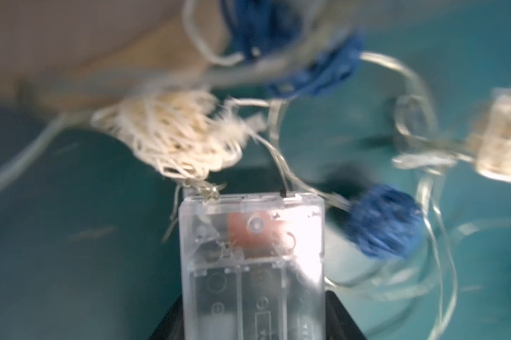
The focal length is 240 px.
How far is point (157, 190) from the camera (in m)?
0.10
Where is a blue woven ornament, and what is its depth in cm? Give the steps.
Position in the image: (384, 225)
Edges: (360, 199), (413, 250)
Size in pixels = √((413 - 360)² + (250 - 199)²) = 74 px
True size ≈ 3.1 cm
Distance = focal length × true size / size in pixels = 240 × 3.1 / 74 = 10.1 cm
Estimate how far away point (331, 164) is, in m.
0.10
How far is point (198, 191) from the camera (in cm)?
9.7
